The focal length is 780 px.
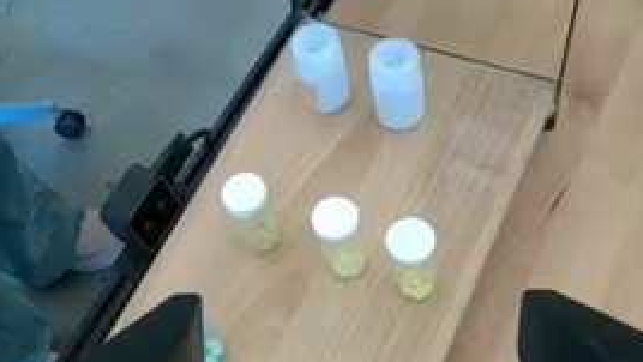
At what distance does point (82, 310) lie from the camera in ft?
4.86

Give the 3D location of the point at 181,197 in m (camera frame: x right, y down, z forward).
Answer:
(-0.102, 0.012, 0.555)

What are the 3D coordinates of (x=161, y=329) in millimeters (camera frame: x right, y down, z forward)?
(-19, 17, 89)

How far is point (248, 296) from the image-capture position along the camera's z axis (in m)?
0.49

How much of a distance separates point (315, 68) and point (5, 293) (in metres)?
0.97

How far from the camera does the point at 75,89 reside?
6.137ft

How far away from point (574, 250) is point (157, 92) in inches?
57.02

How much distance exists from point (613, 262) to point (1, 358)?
1.10 metres

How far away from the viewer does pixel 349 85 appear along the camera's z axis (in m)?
0.55

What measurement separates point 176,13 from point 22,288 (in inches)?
31.97

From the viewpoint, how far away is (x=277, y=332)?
470 millimetres

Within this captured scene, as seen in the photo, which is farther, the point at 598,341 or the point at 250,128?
the point at 250,128

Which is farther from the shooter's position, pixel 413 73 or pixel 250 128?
pixel 250 128

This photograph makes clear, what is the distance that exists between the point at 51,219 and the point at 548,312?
1410 mm

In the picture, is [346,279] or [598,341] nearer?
[598,341]

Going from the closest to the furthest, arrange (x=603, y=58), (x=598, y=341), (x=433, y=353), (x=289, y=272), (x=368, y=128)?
(x=598, y=341)
(x=433, y=353)
(x=289, y=272)
(x=368, y=128)
(x=603, y=58)

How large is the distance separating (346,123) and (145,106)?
1.34 metres

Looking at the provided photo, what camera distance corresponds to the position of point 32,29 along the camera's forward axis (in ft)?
6.57

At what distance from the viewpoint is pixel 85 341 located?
53.4 cm

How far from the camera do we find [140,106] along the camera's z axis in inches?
71.17

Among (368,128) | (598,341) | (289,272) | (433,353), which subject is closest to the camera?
(598,341)

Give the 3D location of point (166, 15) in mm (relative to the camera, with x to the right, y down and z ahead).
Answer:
(-394, -418, 1955)

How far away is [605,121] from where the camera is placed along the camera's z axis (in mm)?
563
